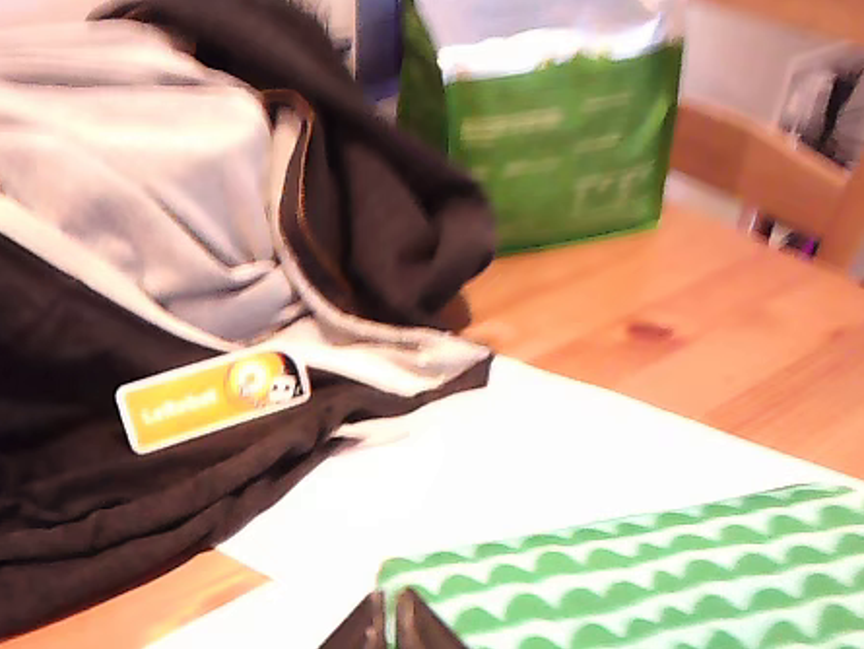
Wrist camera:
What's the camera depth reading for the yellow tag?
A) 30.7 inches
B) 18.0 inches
B) 18.0 inches
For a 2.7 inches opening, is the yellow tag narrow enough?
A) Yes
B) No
A) Yes
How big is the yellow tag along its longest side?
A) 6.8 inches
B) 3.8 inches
B) 3.8 inches
